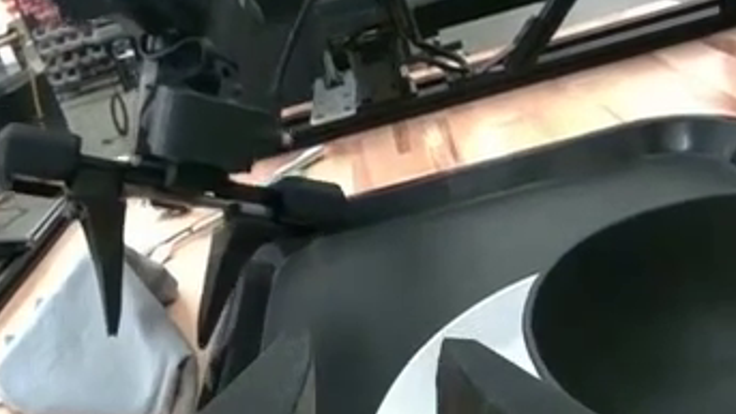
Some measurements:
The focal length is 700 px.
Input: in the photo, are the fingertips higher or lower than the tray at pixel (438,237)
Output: Lower.
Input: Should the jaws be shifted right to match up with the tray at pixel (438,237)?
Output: Yes.
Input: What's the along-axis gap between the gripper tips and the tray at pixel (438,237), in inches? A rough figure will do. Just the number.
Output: 14
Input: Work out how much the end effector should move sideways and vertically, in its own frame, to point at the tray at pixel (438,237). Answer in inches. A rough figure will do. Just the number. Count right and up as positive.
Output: 3, -4
